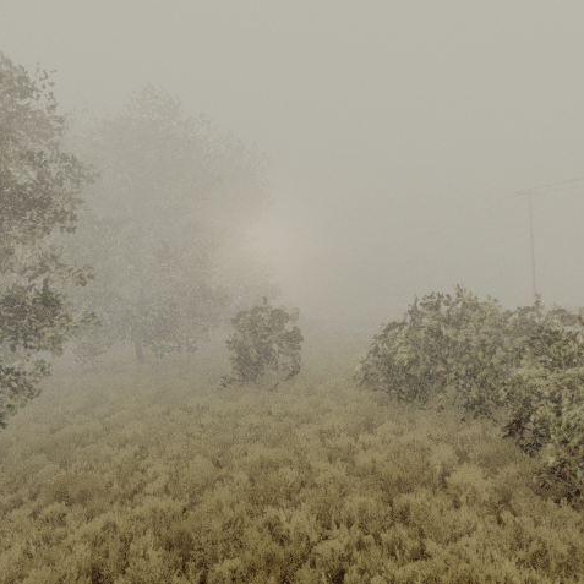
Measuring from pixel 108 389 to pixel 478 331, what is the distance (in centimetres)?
1547

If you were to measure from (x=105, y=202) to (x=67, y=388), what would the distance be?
36.8ft

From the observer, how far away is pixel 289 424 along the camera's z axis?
1157cm

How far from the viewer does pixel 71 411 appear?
15.0 metres

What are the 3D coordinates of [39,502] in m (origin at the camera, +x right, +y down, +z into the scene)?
(-4.75, 3.98, 8.24)

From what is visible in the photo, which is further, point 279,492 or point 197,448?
point 197,448

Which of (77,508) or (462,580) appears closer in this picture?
(462,580)

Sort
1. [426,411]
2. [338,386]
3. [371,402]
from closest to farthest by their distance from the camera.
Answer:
[426,411], [371,402], [338,386]

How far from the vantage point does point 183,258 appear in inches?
978

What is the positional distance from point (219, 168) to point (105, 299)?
46.2 ft

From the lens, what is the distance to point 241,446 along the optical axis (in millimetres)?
9962

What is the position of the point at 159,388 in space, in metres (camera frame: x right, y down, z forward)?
(-5.51, 4.05, 17.55)

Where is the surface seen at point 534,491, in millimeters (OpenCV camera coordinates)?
(4421, 3616, 6975)

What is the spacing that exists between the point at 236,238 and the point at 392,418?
1149 inches

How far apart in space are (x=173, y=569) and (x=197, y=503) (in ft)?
7.32

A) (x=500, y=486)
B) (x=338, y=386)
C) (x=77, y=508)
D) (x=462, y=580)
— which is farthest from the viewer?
(x=338, y=386)

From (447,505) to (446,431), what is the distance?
8.86 ft

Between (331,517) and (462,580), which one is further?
(331,517)

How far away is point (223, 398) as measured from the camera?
15.5m

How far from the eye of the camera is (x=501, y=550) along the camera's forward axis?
518 centimetres

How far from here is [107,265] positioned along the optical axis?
23489mm

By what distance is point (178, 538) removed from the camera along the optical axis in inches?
244

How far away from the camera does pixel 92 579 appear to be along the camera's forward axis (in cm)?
620
